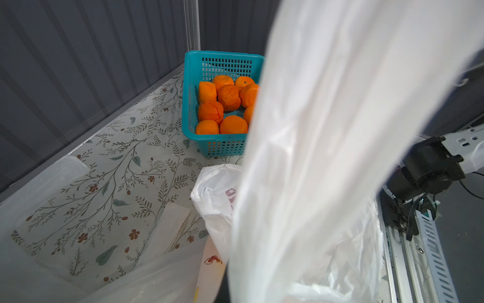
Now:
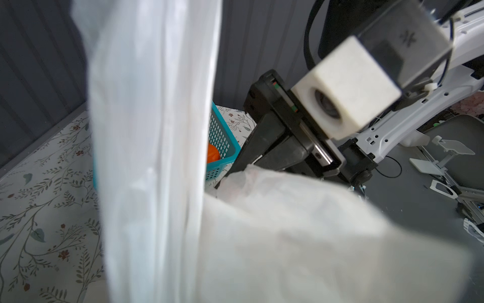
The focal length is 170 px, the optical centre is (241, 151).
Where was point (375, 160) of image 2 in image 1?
[462, 165]
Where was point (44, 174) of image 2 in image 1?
[142, 120]
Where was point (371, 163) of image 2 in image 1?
[455, 168]
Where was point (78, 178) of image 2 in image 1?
[163, 127]
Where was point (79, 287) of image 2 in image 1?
[159, 204]
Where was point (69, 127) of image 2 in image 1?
[160, 89]
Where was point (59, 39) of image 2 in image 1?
[164, 17]
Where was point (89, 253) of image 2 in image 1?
[167, 183]
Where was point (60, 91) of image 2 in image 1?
[158, 60]
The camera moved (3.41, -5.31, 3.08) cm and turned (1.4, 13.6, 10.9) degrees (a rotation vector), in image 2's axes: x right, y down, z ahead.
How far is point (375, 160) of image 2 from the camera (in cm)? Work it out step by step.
Match in image 1: (462, 165)
Lens distortion: small
With the camera's turn undone = (462, 165) rotated by (-1.4, -13.6, -10.9) degrees = (377, 136)
Parallax in y = 136 - 160 = -24 px
Pixels from centre = 136 - 151 = -15 px
Depth = (focal length · move down - pixels from centre · move ahead) / parallax = (170 · (-5.31) - (-15) · 3.08) / (-24) = (-902.7 - (-46.2)) / (-24) = -856.5 / (-24) = 35.7 cm
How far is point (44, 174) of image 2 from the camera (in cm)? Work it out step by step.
Match in image 1: (142, 120)
Lens distortion: small
With the camera's turn undone = (142, 120) rotated by (-1.4, -13.6, -10.9) degrees = (74, 146)
Parallax in x = 74 - 44 = 30 px
Pixels from centre = 74 - 241 = -167 px
Depth = (focal length · move right - pixels from centre · move ahead) / parallax = (170 · 3.41 - (-167) · 3.08) / 30 = (579.7 - (-514.36)) / 30 = 1094.06 / 30 = 36.5 cm
